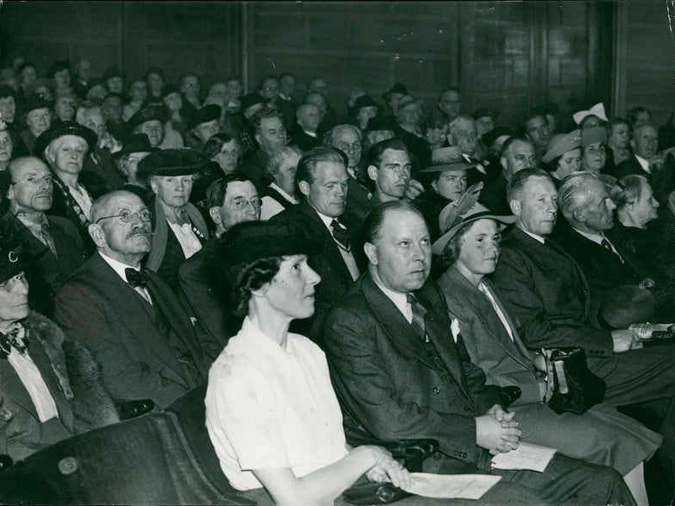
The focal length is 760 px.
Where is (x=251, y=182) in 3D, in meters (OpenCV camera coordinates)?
(-0.55, -0.45, 4.87)

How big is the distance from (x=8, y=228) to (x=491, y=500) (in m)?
3.11

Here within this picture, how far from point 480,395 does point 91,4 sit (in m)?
10.4

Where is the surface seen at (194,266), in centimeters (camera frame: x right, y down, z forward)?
(-83, 8, 438)

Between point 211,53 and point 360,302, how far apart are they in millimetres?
10274

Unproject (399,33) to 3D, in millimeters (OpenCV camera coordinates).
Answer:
(1049, -3703, 12789)

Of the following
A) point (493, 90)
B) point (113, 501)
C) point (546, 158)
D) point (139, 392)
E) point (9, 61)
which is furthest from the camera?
point (493, 90)

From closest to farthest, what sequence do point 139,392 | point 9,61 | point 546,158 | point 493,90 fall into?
point 139,392 < point 546,158 < point 9,61 < point 493,90

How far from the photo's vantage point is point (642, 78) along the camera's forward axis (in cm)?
1179

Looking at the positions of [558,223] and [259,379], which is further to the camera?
[558,223]

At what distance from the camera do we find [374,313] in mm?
3344

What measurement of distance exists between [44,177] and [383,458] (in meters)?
3.25

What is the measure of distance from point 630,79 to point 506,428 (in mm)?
9905

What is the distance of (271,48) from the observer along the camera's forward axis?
12695 millimetres

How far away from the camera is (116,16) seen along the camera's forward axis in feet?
39.6

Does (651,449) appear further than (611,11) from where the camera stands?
No

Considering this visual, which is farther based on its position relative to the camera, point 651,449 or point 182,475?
point 651,449

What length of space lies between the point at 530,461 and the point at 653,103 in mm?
9907

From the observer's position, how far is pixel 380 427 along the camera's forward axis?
10.4ft

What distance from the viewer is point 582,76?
1223cm

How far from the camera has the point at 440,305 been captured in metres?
3.71

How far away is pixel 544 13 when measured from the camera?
1227 centimetres

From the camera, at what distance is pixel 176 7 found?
12500mm
